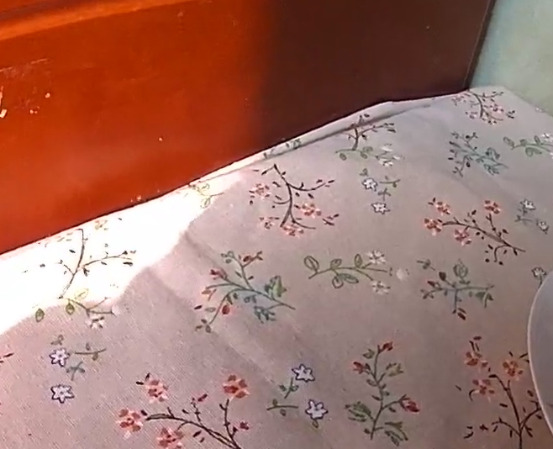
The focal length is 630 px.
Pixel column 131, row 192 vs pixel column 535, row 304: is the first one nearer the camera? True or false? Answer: False
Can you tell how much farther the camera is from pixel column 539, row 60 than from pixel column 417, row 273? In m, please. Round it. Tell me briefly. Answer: 0.14 m, approximately.
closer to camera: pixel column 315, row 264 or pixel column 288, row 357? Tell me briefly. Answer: Pixel column 288, row 357 is in front.
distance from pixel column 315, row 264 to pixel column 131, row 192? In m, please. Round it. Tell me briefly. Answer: Best guess: 0.11 m.
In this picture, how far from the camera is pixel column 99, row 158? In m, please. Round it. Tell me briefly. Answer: About 0.31 m from the camera.
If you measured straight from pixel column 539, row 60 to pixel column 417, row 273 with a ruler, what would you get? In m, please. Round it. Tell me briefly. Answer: Best guess: 0.25 m.
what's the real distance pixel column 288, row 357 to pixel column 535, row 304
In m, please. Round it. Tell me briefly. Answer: Just about 0.13 m.
